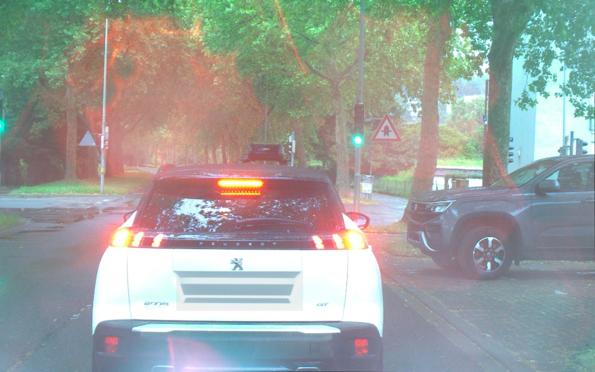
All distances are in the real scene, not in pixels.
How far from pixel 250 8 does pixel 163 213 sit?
3962cm

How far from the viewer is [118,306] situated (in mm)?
6021

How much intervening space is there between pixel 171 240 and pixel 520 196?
980cm

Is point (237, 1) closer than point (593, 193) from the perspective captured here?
No

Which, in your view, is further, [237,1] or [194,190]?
[237,1]

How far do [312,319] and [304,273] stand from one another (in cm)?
26

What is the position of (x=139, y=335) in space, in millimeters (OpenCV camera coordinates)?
(-878, 856, 5973)

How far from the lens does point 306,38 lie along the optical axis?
1936 inches

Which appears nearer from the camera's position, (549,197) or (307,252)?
(307,252)

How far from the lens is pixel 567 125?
5276cm

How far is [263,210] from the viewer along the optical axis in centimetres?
601

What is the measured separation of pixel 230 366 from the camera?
232 inches

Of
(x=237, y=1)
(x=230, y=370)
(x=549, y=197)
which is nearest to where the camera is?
(x=230, y=370)

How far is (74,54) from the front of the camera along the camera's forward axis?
2143 inches

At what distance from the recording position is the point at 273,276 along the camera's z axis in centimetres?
598

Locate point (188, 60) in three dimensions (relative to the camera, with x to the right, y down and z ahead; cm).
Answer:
(-752, -846, 7456)

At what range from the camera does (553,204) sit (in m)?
15.0

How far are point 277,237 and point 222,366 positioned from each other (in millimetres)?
781

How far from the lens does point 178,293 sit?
5938 millimetres

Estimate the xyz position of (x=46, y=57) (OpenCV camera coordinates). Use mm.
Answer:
(-12977, -6492, 55454)

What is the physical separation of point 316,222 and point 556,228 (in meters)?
9.70

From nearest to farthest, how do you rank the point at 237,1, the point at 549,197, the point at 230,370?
the point at 230,370
the point at 549,197
the point at 237,1

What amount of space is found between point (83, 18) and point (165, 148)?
56.8 metres
